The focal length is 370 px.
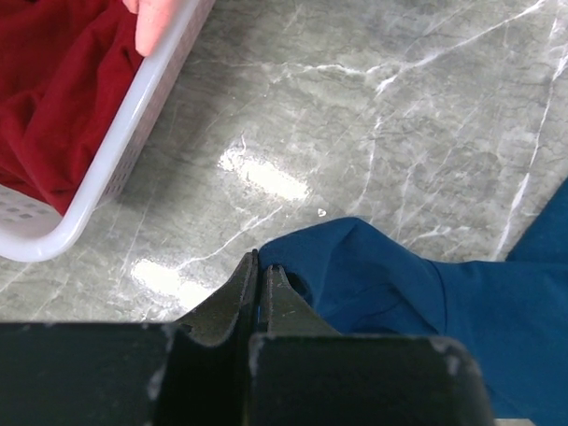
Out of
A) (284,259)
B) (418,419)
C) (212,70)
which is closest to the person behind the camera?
(418,419)

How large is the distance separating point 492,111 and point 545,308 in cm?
16.2

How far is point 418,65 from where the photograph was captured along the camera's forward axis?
0.305 meters

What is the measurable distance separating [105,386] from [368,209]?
291mm

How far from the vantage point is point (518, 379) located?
0.938 feet

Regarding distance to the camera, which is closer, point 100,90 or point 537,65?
point 100,90

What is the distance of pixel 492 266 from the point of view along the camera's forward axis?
0.293 metres

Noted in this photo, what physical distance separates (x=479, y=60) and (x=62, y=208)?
13.00 inches

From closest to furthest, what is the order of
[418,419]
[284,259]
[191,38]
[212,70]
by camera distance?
[418,419] < [284,259] < [191,38] < [212,70]

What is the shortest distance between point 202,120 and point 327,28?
13.1 centimetres

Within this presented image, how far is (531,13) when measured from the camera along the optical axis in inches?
11.86

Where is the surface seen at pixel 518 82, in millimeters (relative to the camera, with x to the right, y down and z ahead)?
(193, -107, 302)

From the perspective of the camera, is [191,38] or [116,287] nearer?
[191,38]

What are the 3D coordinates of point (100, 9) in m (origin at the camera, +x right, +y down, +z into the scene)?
(-0.125, -0.139, 0.247)

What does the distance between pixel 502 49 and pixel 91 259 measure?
392 millimetres

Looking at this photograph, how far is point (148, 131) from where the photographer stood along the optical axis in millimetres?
296

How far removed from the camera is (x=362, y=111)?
0.308m

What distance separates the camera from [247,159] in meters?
0.312

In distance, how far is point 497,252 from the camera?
304 mm

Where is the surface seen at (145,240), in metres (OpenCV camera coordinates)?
(-0.121, 0.024, 0.316)

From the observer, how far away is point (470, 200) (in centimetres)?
30.4

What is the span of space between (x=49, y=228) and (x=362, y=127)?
24.4cm

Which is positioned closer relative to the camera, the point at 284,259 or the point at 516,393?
the point at 284,259
